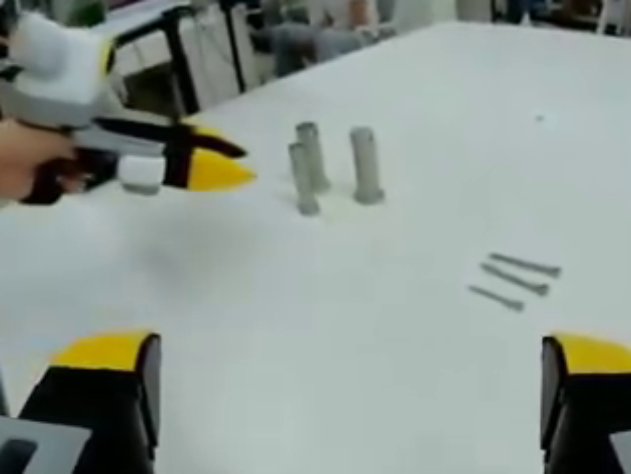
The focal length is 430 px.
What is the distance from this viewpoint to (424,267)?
0.292 metres

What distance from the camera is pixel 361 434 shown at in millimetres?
199

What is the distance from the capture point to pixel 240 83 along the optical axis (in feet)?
6.778

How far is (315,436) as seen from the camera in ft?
0.663

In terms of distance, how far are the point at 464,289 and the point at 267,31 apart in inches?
102.09

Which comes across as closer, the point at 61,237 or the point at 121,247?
the point at 121,247

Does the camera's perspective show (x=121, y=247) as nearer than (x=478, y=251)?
No

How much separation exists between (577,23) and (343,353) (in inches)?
201.00

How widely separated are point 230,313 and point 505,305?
178 millimetres

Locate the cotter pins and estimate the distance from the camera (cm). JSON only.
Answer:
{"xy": [509, 277], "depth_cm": 26.5}

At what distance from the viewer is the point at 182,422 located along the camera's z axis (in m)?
0.216

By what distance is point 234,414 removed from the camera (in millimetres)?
220

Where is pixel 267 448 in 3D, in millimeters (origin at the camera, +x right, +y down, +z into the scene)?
(-25, 110, 200)

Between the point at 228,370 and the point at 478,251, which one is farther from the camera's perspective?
the point at 478,251

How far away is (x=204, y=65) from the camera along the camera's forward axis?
207.0 cm

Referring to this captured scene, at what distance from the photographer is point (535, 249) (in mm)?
281

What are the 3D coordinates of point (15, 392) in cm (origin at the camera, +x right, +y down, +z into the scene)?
(-20.9, 12.2, 23.4)

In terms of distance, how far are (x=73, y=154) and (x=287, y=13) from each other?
2994mm
